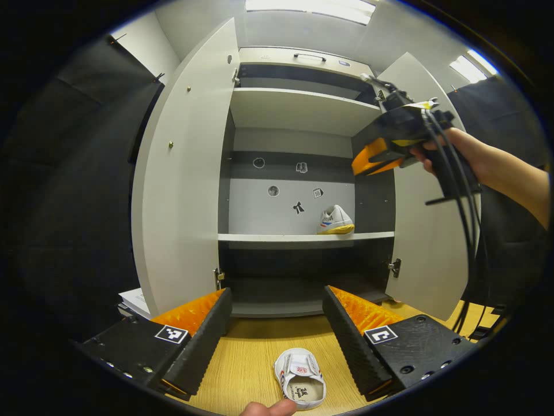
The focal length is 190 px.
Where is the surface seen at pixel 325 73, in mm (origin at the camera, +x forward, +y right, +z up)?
(458, 160, 528)

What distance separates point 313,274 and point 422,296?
0.394 m

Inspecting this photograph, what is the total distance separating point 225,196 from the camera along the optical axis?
54.2 centimetres

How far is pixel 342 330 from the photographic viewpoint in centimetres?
8.7

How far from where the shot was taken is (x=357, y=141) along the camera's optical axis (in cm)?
63.1

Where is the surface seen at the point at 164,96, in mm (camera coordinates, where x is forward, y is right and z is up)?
(128, -116, 129)

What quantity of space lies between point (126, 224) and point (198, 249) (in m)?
0.641

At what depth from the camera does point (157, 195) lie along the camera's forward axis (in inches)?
5.83

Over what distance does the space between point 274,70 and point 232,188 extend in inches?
20.40

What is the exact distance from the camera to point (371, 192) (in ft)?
1.823

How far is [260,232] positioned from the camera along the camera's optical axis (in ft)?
2.181

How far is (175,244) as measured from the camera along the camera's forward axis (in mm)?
184

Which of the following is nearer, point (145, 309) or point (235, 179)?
point (145, 309)

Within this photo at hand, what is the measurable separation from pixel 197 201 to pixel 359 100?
698 mm

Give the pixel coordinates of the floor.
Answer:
(250, 359)

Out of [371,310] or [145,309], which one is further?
[145,309]

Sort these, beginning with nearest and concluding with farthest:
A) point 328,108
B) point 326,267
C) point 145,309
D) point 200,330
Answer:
point 200,330 → point 145,309 → point 328,108 → point 326,267

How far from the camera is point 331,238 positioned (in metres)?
0.393
